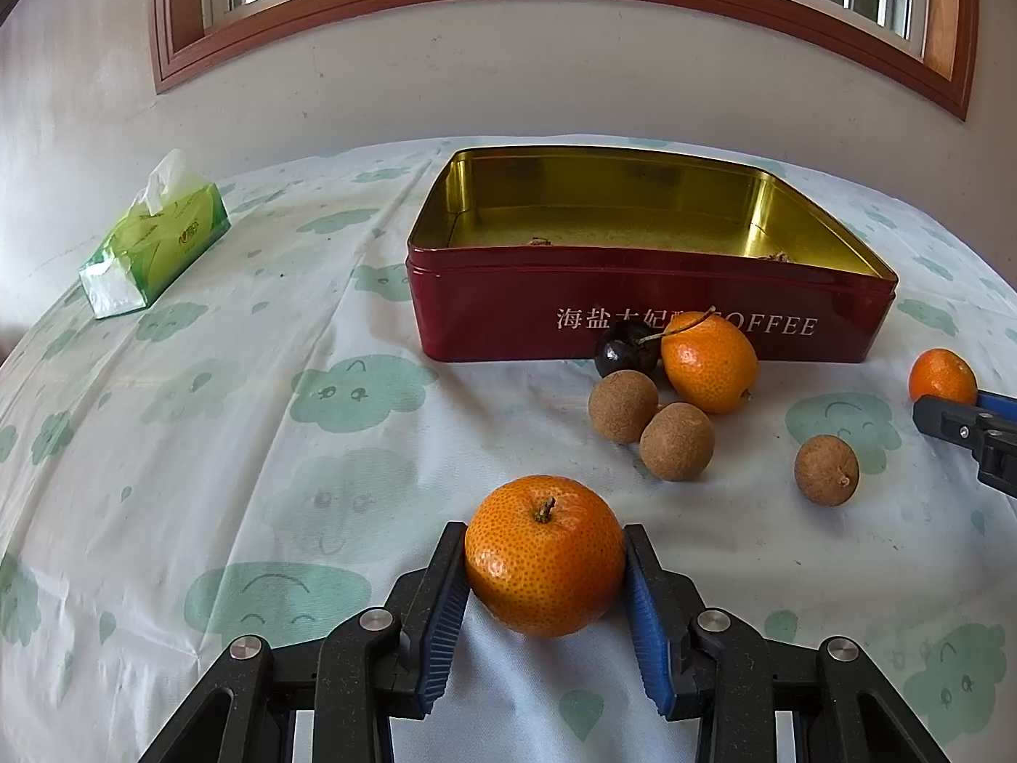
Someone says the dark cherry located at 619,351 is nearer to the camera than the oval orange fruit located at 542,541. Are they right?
No.

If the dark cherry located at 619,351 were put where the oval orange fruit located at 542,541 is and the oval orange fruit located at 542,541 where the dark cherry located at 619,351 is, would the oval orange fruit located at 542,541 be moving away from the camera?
Yes.

